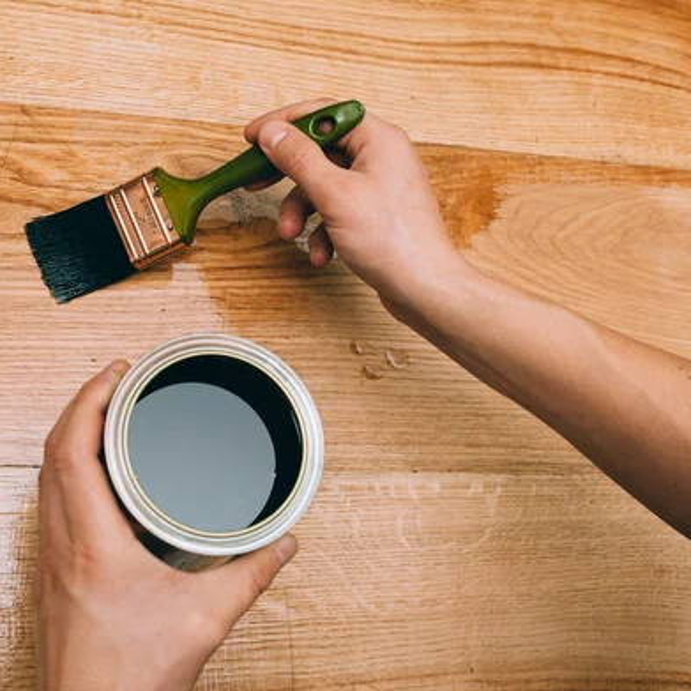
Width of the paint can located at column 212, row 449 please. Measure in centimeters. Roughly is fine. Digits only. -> 11
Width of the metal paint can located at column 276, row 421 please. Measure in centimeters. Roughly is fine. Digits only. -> 11
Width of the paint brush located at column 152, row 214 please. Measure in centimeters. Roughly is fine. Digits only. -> 5
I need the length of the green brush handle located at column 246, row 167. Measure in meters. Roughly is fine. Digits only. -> 0.12
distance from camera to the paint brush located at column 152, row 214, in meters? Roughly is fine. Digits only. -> 0.61
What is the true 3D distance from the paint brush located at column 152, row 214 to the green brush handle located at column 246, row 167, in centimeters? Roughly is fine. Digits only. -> 6
